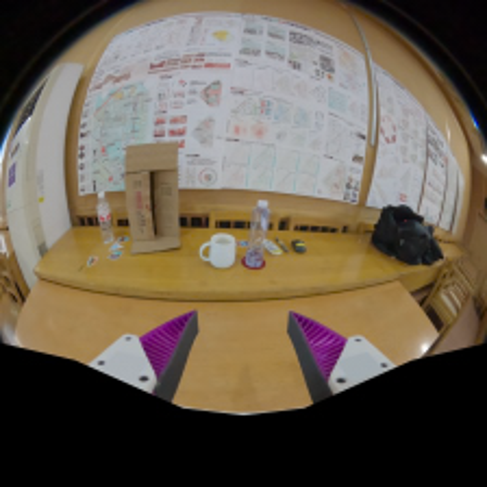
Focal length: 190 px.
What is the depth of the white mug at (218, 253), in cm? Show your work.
Real size: about 11.4 cm
Edge pixels: (218, 233), (218, 266)
Size in pixels = 266 - 233 = 33 px
Distance = focal length * real size / size in pixels = 190 * 11.4 / 33 = 65.6 cm
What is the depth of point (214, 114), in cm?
70.7
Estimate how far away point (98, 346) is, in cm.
33.1
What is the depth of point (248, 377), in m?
0.36
